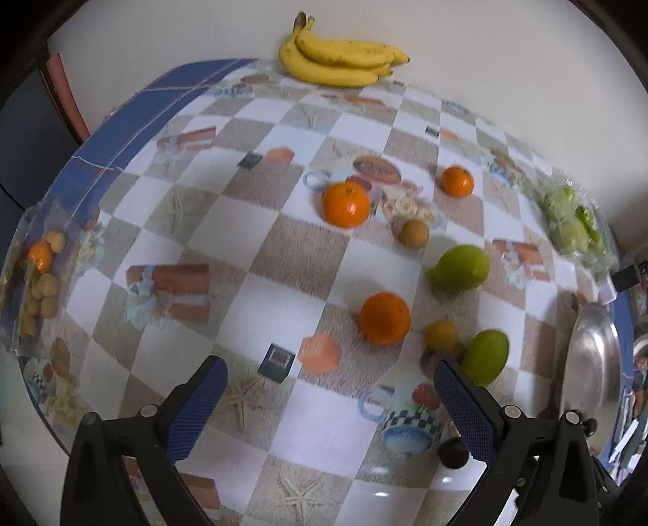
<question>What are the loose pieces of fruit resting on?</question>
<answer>They are resting on a table covered with a checkered, patterned cloth.</answer>
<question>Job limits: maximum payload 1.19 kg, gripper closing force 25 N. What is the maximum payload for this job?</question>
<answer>1.19 kg</answer>
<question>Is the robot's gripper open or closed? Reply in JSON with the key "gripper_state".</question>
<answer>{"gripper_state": "open"}</answer>
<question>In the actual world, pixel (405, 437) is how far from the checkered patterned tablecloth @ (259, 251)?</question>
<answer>0.185 m</answer>
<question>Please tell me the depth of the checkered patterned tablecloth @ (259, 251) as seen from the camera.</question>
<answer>0.196 m</answer>
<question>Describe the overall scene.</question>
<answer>A black two-fingered gripper reaches over a table with a printed cloth. Oranges, green fruit, small brownish-yellow fruit and bananas are spread across it. There are clear plastic packs of produce at the left and right, and a shiny metal dish at the right.</answer>
